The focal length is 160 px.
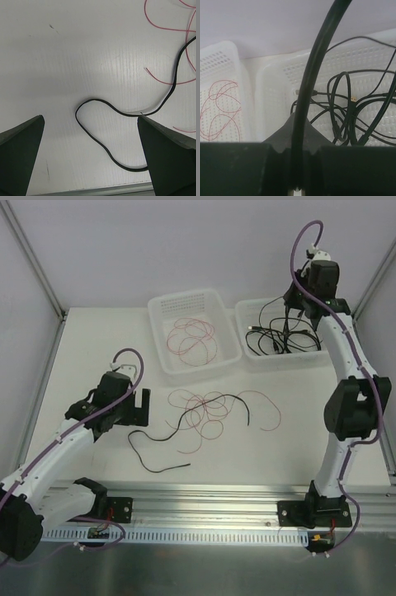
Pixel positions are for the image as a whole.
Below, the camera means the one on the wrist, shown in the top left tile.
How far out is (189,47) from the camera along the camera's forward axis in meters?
0.241

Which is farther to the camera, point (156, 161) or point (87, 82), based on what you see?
point (87, 82)

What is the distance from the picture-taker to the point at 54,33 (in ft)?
0.735

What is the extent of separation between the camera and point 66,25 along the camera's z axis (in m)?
0.223

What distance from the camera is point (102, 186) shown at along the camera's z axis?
27.9 centimetres

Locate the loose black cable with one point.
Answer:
[174, 83]

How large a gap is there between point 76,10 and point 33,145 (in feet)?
0.614

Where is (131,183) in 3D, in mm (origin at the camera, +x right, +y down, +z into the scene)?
(58, 151, 282)

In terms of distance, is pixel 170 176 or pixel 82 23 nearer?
pixel 170 176

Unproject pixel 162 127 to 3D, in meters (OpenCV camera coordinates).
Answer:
(0.044, 0.020, 0.110)

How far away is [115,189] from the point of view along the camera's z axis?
0.282m

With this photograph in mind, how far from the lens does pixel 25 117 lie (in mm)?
245

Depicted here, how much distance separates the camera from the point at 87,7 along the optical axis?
0.221 meters

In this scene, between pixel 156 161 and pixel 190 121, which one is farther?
pixel 190 121

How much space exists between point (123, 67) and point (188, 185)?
0.614ft

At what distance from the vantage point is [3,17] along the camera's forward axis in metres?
0.215

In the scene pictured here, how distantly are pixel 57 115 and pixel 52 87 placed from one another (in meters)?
0.045

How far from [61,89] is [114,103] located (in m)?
0.085
